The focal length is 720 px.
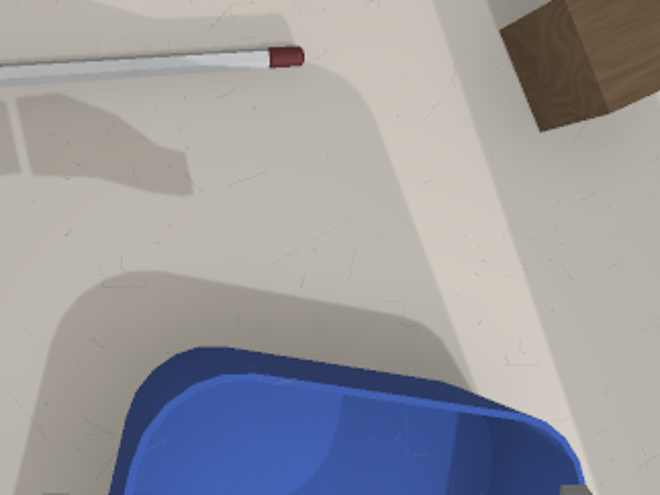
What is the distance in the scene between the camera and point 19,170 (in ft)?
0.763

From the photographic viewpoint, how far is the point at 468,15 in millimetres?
280

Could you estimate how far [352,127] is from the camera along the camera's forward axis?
0.265 m

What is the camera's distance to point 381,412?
26.5 cm

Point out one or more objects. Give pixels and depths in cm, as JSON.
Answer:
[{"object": "pencil", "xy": [103, 68], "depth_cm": 23.3}, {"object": "block", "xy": [599, 48], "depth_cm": 24.4}]

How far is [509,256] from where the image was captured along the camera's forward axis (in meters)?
0.285

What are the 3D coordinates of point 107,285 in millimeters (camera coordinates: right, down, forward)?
(-74, 12, 241)

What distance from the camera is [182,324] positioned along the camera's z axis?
0.248 meters

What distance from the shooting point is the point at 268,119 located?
256 millimetres

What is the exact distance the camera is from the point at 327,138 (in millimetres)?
263

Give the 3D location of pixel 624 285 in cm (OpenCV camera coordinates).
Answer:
(12.3, 1.5, 30.0)
